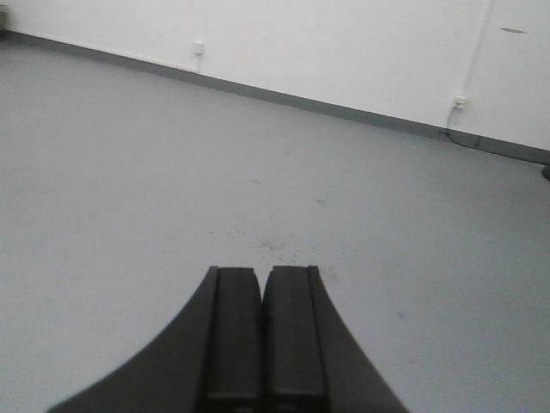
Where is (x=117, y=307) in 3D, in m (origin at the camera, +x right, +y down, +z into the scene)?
(-0.444, 0.355, 1.288)

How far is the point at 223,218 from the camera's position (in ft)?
5.93

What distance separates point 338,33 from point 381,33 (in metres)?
0.30

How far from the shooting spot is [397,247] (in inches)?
69.84

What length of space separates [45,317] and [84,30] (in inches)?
129.71

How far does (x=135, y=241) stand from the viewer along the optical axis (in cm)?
158.8

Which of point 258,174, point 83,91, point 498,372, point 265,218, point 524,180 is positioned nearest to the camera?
point 498,372

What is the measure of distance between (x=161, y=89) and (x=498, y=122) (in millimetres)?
2465

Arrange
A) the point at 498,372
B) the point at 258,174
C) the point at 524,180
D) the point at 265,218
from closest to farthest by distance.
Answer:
1. the point at 498,372
2. the point at 265,218
3. the point at 258,174
4. the point at 524,180

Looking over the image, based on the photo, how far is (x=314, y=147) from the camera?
265.6cm

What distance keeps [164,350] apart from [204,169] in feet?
6.96

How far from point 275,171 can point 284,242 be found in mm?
651

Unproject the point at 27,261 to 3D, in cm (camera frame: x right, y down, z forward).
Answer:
(-79.0, 24.0, 142.4)

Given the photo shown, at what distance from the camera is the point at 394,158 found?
2.65 metres

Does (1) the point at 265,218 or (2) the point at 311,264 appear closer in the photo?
(2) the point at 311,264

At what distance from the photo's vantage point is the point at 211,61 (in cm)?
347.5

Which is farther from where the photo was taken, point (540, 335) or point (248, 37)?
point (248, 37)

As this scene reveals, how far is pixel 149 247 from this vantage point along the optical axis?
5.139 ft

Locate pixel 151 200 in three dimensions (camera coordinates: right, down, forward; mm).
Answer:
(-494, 50, 1859)

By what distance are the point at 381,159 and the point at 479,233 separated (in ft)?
2.63

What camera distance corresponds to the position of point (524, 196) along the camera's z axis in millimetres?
2393

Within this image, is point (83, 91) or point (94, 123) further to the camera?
point (83, 91)

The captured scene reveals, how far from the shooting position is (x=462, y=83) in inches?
113.59
